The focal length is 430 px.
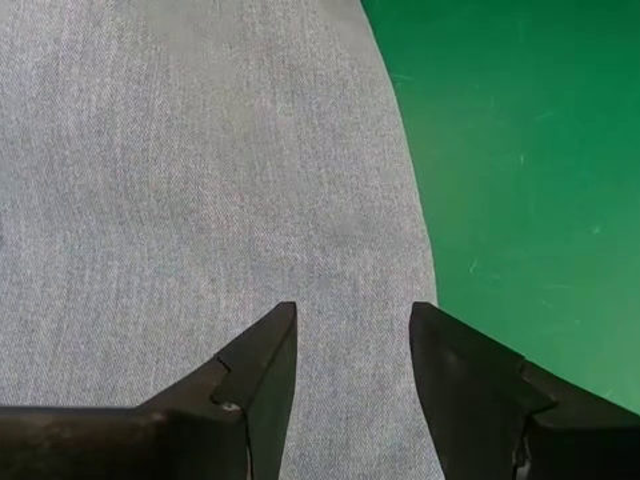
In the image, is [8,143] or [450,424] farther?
[8,143]

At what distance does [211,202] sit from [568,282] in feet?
0.524

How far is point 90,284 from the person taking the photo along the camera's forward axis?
16.9 cm

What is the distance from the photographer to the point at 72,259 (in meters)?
0.170

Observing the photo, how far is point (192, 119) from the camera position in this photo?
0.628 ft

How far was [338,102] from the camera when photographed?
0.670ft

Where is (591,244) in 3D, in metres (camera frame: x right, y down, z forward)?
(0.123, 0.002, 0.200)

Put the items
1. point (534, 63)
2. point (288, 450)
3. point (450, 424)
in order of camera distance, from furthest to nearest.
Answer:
1. point (534, 63)
2. point (288, 450)
3. point (450, 424)

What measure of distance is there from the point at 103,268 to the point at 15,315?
0.038 meters

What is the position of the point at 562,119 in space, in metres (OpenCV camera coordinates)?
(0.119, -0.060, 0.218)

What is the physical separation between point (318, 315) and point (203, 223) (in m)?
0.062

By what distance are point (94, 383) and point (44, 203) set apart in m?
0.077

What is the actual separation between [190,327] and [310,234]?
0.205ft

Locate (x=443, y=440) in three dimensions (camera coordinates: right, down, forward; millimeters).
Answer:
(24, 39, 83)

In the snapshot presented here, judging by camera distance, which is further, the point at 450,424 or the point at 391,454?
the point at 391,454

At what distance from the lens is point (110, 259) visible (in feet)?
0.563

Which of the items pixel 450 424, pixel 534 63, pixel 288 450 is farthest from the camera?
pixel 534 63

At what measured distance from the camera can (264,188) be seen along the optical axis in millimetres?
188

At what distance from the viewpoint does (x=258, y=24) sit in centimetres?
21.0

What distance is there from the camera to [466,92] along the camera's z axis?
217mm

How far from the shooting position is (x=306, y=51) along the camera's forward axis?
0.210 m

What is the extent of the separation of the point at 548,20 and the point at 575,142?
0.073 metres

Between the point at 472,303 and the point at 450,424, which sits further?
the point at 472,303
